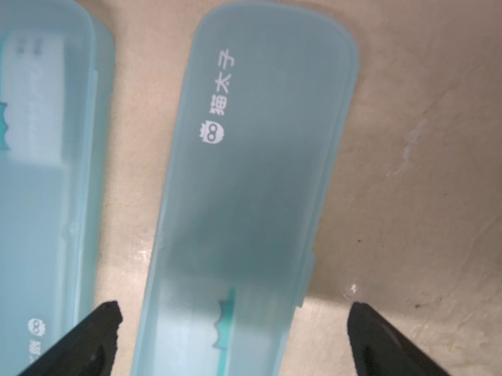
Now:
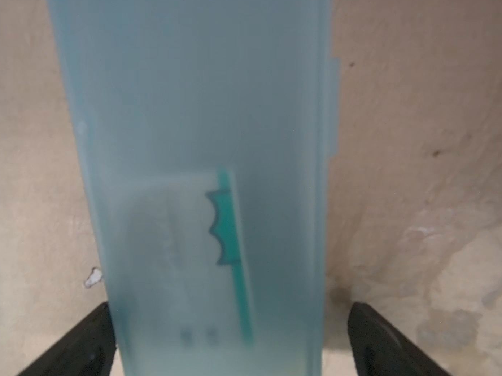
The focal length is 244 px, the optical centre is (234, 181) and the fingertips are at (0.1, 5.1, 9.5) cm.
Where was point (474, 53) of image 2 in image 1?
[442, 247]
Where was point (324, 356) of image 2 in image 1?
out of view
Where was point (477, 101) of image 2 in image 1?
[445, 277]
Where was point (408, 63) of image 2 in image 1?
[397, 246]
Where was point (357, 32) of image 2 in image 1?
[363, 222]
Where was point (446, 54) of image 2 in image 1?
[423, 245]
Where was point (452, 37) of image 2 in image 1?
[426, 235]
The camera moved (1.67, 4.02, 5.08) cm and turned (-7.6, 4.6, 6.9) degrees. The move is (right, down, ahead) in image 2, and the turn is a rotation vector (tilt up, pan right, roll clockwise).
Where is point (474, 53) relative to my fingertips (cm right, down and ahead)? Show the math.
In image 1: (442, 247)
Lens distortion: small, but non-square pixels can throw off triangulation
Depth by eye ~ 7.8 cm
Right of the camera ~ 7.7 cm
Down from the camera ~ -3.9 cm
Offset = (right, down, depth) - fingertips = (7.7, -3.9, 7.8) - (0.1, 5.1, 9.5) = (7.6, -9.0, -1.7) cm
Is that point where the fingertips would close? no
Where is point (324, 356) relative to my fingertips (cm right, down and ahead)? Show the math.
In image 1: out of view, so can't triangulate
Depth by eye ~ 10.7 cm
Right of the camera ~ 4.0 cm
Down from the camera ~ 7.2 cm
Offset = (right, down, depth) - fingertips = (4.0, 7.2, 10.7) - (0.1, 5.1, 9.5) = (3.9, 2.1, 1.2) cm
Is that point where the fingertips would close? no
